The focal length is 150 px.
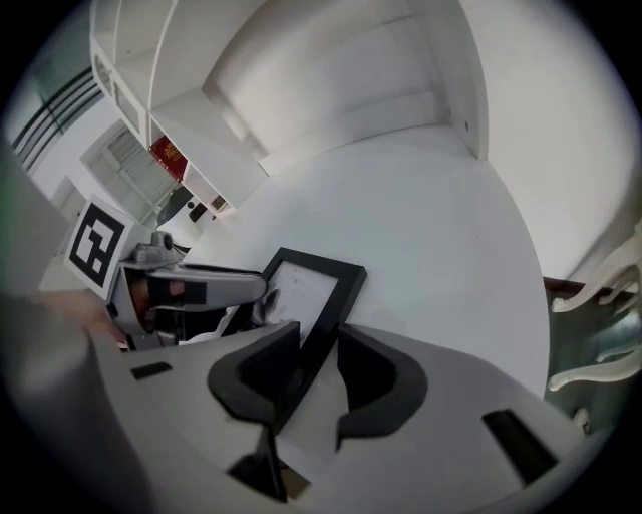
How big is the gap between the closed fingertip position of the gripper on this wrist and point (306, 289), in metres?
0.04

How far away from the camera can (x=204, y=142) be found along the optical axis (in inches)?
15.58

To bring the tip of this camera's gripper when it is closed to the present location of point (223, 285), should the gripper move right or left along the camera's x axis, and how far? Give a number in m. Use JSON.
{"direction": "left", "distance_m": 0.073}

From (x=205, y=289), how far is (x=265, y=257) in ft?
0.42

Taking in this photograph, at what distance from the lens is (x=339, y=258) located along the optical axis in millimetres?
155

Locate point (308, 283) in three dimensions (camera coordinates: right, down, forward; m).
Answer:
(-0.011, 0.031, 0.143)

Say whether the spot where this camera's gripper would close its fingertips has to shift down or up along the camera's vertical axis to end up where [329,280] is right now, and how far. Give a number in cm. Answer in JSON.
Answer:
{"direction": "up", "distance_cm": 2.7}

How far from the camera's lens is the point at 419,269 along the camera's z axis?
0.11 metres

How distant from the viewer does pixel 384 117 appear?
11.76 inches

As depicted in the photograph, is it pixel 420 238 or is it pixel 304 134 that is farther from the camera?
pixel 304 134

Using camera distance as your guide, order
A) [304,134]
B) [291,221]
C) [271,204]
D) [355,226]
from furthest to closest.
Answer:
1. [304,134]
2. [271,204]
3. [291,221]
4. [355,226]

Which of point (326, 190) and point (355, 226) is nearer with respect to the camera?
point (355, 226)

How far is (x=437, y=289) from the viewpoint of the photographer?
92 mm

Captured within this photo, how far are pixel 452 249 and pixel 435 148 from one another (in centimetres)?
22.3

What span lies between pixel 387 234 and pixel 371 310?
0.254 ft

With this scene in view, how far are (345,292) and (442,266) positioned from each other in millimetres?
81

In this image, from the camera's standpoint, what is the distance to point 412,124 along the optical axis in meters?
0.28

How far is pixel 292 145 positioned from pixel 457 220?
55.7 centimetres

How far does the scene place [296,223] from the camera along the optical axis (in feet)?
0.80

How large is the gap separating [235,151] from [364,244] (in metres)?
0.65

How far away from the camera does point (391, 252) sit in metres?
0.13

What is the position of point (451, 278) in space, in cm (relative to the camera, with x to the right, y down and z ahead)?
(9.8, 2.0, 9.1)

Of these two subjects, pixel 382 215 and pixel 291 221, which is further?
pixel 291 221

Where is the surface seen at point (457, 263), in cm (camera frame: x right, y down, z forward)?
(10.7, 0.9, 9.3)

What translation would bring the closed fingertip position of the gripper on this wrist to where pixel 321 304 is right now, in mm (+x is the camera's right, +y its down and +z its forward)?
(8, -8, 17)

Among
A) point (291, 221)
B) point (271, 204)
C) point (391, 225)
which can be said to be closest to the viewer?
point (391, 225)

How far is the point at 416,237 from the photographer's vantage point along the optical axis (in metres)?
0.12
